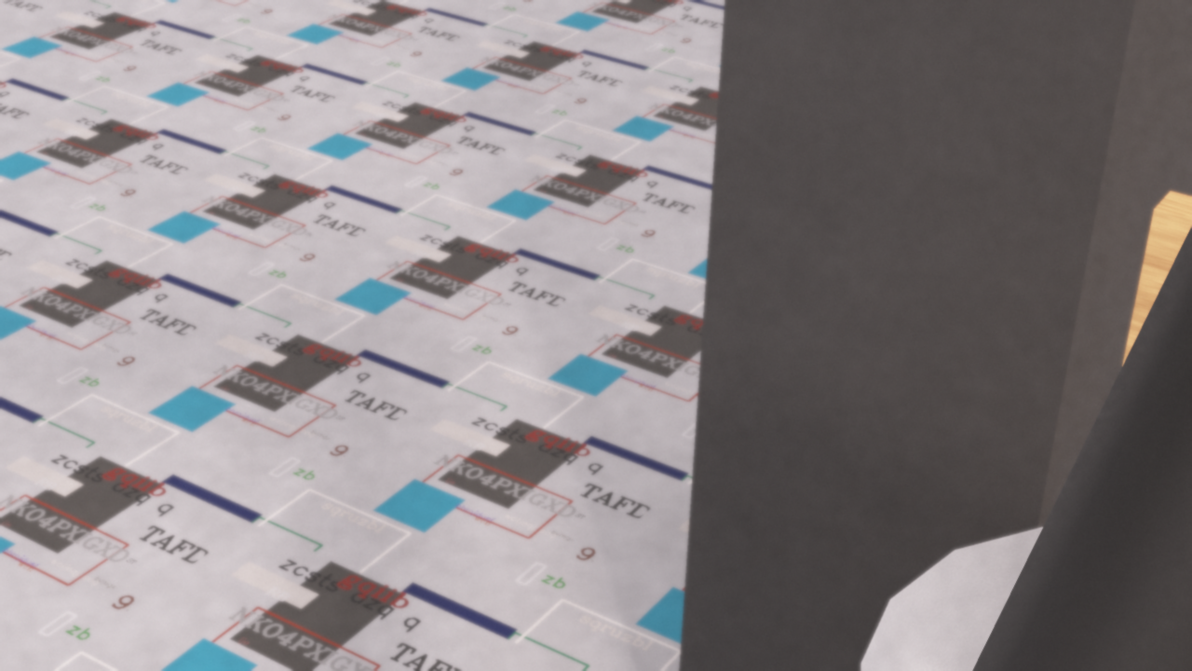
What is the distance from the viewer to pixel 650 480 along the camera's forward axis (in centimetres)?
216.1

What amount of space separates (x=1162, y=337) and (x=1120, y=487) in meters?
0.03

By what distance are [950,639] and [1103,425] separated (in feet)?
0.26

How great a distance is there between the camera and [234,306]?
248.6 centimetres

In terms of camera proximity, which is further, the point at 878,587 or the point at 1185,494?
the point at 878,587

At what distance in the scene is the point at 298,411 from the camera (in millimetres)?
2266

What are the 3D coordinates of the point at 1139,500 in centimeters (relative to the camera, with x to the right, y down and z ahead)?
(10.3, 3.1, 35.2)

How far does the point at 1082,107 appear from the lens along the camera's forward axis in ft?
4.00

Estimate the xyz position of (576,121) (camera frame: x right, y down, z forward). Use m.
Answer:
(-0.032, -0.353, 3.051)

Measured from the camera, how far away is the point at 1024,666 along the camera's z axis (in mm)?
381

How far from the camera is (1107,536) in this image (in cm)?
36.0

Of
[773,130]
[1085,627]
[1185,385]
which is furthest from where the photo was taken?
[773,130]

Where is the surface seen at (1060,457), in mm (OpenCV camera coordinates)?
(344, 90, 1369)

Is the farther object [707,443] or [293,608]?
[293,608]

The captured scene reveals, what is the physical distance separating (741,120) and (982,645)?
0.98 m

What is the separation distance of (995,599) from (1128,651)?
7.0cm

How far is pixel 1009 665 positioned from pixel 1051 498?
1033mm

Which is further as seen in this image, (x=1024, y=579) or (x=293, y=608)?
(x=293, y=608)

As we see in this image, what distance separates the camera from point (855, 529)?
147.3 cm

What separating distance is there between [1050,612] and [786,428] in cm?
109.6

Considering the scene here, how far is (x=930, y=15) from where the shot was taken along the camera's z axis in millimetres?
1251

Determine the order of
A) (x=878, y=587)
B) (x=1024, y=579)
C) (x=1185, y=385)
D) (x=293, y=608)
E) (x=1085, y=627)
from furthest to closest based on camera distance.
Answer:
(x=293, y=608)
(x=878, y=587)
(x=1024, y=579)
(x=1085, y=627)
(x=1185, y=385)

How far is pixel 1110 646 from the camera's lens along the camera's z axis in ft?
1.18
